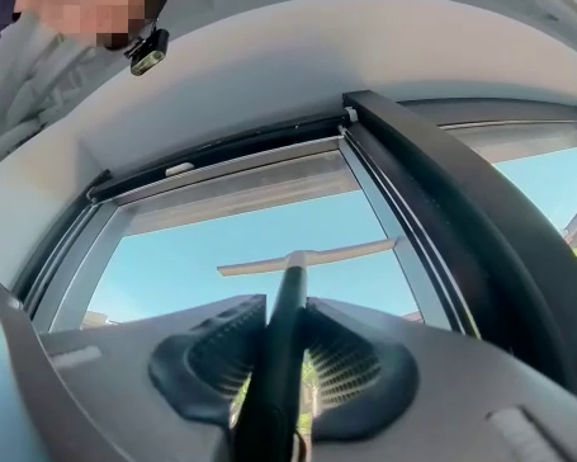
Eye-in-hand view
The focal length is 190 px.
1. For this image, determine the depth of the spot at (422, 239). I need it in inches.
6.9 in from the camera.
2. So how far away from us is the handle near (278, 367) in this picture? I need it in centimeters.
Somewhere near 8.2 cm.
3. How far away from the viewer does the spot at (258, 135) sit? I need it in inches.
14.5 in, roughly.
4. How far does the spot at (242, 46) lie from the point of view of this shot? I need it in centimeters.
Somewhere near 31.9 cm.
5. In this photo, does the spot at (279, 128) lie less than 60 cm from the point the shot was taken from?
yes
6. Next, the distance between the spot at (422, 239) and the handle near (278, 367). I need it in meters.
Just about 0.178 m.
